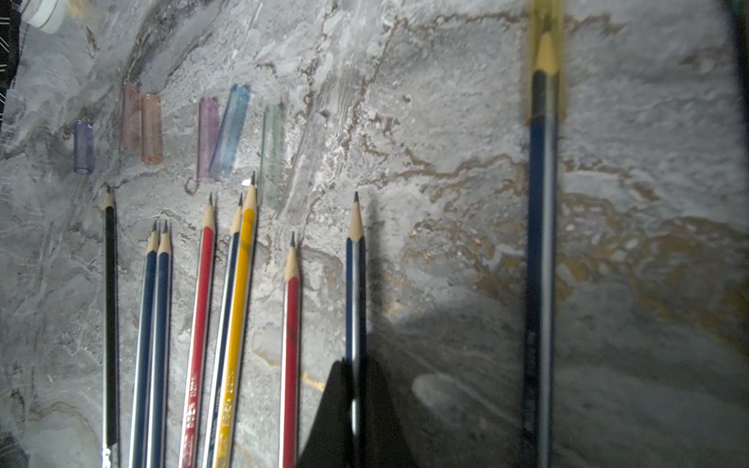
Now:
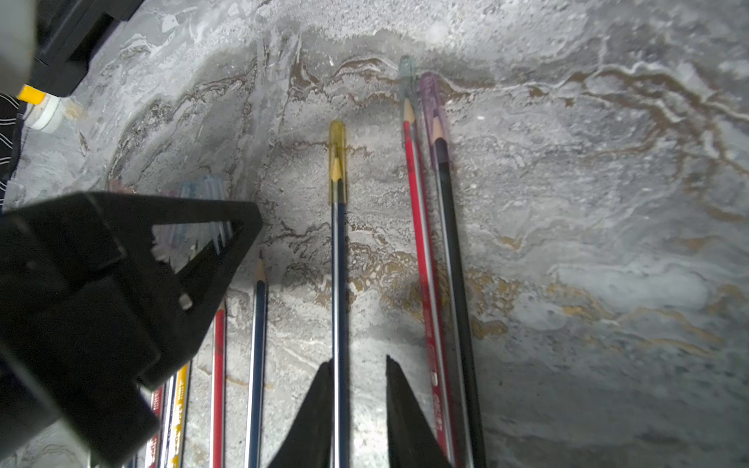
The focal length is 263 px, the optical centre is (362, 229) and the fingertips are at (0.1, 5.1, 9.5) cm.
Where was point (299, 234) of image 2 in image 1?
[442, 173]
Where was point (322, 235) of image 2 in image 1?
[493, 176]
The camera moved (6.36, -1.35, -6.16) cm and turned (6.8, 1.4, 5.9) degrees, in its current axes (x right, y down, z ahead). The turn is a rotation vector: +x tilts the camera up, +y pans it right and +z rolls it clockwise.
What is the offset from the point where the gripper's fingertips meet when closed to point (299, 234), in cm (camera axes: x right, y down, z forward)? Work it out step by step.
Match in image 1: (442, 173)
Lens distortion: small
With the camera's turn undone = (442, 173) rotated by (-6.8, -1.4, -5.9) degrees = (429, 198)
Parallax in x = 429 - 299 = 130 px
Pixels from centre = 429 - 362 = 67 px
Depth = (focal length * move right - pixels from centre * move ahead) / parallax = (263 * 6.36 - 67 * (-6.16)) / 130 = (1672.68 - (-412.72)) / 130 = 2085.4 / 130 = 16.0 cm
Right of the camera = (x - centre x) * depth / focal length = (299 - 362) * 16.0 / 263 = -3.8 cm
Down from the camera = (y - centre y) * depth / focal length = (234 - 229) * 16.0 / 263 = 0.3 cm
Offset = (right, down, depth) - fingertips = (-3.8, 0.3, 16.0) - (0.1, 5.1, 9.5) = (-3.9, -4.8, 6.5) cm
Between the fingers? no
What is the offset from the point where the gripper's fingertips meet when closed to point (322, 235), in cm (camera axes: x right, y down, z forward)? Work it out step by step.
Match in image 1: (493, 176)
Lens distortion: small
With the camera's turn undone = (493, 176) rotated by (-6.8, -1.4, -5.9) degrees = (478, 196)
Parallax in x = 478 - 322 = 156 px
Pixels from centre = 478 - 362 = 116 px
Depth = (focal length * move right - pixels from centre * move ahead) / parallax = (263 * 6.36 - 116 * (-6.16)) / 156 = (1672.68 - (-714.56)) / 156 = 2387.24 / 156 = 15.3 cm
Right of the camera = (x - centre x) * depth / focal length = (322 - 362) * 15.3 / 263 = -2.3 cm
Down from the camera = (y - centre y) * depth / focal length = (235 - 229) * 15.3 / 263 = 0.3 cm
Offset = (right, down, depth) - fingertips = (-2.3, 0.3, 15.3) - (0.1, 5.1, 9.5) = (-2.4, -4.8, 5.8) cm
Between the fingers? no
